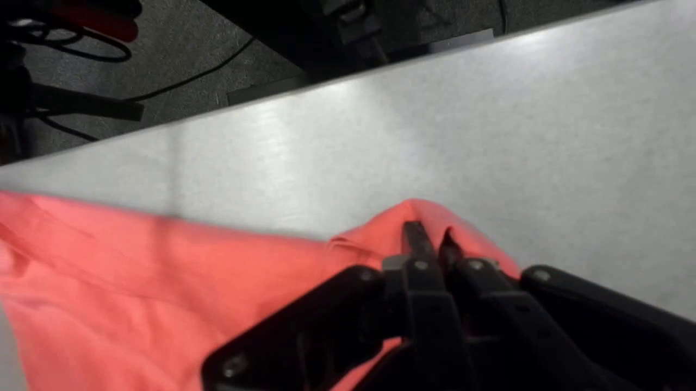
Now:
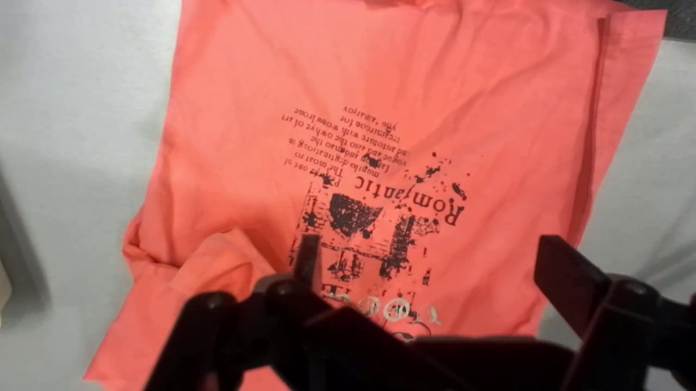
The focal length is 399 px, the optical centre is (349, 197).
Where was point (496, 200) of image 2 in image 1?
hidden
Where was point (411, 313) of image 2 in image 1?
out of view
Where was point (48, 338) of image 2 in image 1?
out of view
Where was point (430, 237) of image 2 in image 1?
out of view
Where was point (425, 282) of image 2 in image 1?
out of view
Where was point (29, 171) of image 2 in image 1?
out of view
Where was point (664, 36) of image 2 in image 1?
out of view
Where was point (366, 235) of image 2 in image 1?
out of view
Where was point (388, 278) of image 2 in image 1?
out of view
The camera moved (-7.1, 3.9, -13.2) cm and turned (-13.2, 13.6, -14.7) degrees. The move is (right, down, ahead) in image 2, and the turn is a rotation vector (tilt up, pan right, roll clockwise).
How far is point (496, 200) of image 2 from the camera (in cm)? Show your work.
Same point in image 1: hidden, so can't triangulate
Estimated depth ≈ 36.0 cm
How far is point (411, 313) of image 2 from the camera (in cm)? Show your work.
Same point in image 1: out of view, so can't triangulate
Estimated depth ≈ 39.1 cm
